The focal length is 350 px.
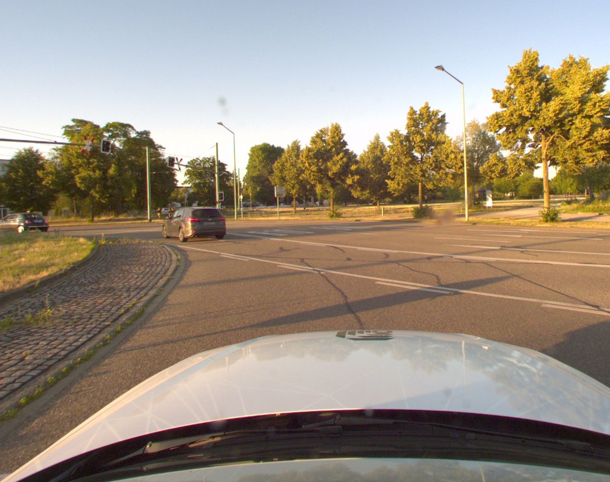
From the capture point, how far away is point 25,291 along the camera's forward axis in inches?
263

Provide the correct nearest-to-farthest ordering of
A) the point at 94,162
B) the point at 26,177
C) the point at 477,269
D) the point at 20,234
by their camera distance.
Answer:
the point at 477,269, the point at 20,234, the point at 94,162, the point at 26,177

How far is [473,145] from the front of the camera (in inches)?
1175

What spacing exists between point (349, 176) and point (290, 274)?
26584 millimetres

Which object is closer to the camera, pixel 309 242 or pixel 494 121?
pixel 309 242

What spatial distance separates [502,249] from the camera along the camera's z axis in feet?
32.4

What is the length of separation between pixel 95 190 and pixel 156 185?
17.7 m

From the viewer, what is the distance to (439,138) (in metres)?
24.9

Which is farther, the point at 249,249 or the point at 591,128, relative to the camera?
the point at 591,128

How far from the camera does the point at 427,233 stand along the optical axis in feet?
52.0

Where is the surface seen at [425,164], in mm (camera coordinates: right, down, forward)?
(9576, -5874, 25535)

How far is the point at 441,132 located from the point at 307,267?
2244 centimetres

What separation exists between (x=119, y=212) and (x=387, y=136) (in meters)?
44.6

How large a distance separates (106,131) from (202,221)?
41706 millimetres

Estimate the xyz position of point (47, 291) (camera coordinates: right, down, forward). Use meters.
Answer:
(-4.25, 0.79, 6.80)

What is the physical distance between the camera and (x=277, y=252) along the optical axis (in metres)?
11.0

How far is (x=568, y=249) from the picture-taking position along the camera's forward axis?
942 cm

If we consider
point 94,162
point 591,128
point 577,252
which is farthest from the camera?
point 94,162

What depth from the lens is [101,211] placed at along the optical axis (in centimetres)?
6201

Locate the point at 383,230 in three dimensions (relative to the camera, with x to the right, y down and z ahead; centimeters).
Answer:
(435, -56, 1848)

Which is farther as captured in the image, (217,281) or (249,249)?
(249,249)

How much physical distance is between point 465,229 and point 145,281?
14936 millimetres

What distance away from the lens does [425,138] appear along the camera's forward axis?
82.0 ft
